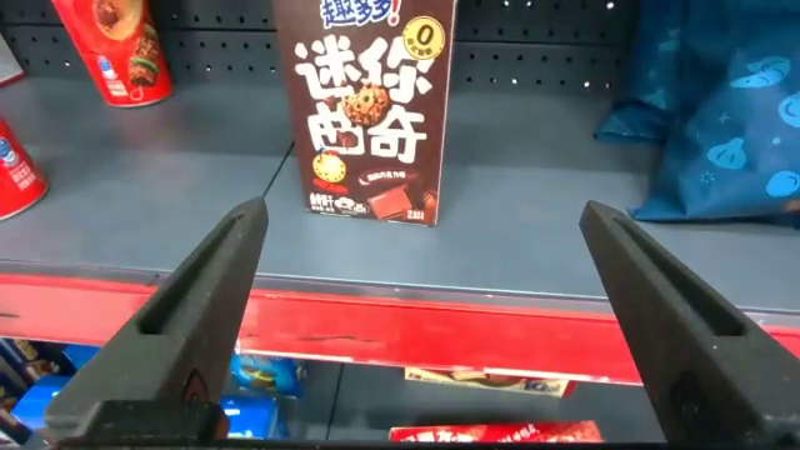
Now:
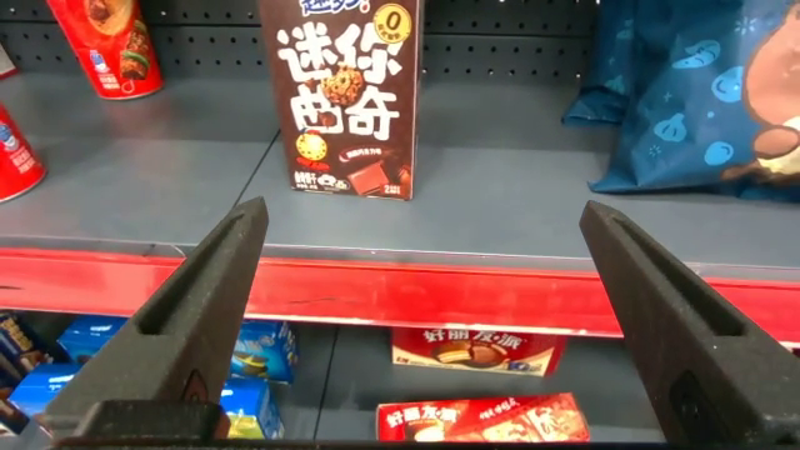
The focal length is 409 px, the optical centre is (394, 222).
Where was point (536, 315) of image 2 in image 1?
[575, 361]
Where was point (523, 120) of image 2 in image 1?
[553, 136]
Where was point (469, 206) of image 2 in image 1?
[499, 235]
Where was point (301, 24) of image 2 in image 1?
[322, 37]
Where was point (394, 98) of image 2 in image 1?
[422, 118]
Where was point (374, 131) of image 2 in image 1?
[398, 154]
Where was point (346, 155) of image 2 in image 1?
[367, 178]
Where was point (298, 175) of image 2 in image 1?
[313, 197]
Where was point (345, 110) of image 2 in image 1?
[367, 130]
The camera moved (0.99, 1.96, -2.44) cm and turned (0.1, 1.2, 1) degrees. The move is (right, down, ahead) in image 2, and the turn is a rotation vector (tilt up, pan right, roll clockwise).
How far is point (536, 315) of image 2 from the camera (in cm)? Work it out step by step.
Match in image 1: (575, 361)
Lens distortion: small
Without the rotation = (575, 361) rotated by (-0.1, -1.2, -1) degrees = (567, 357)
Parallax in y = 357 - 315 = 42 px
Pixels from centre = 357 - 222 = 135 px
Depth = (focal length · move down - pixels from centre · move ahead) / parallax = (409 · 1.96 - 135 · (-2.44)) / 42 = (801.64 - (-329.4)) / 42 = 1131.04 / 42 = 26.9 cm
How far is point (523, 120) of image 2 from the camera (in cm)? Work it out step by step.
Match in image 1: (553, 136)
Lens distortion: small
Without the rotation = (553, 136) rotated by (-0.1, -1.2, -1) degrees = (542, 135)
Parallax in x = 542 - 523 = 19 px
Pixels from centre = 542 - 394 = 148 px
Depth = (focal length · move right - pixels from centre · move ahead) / parallax = (409 · 0.99 - 148 · (-2.44)) / 19 = (404.91 - (-361.12)) / 19 = 766.03 / 19 = 40.3 cm
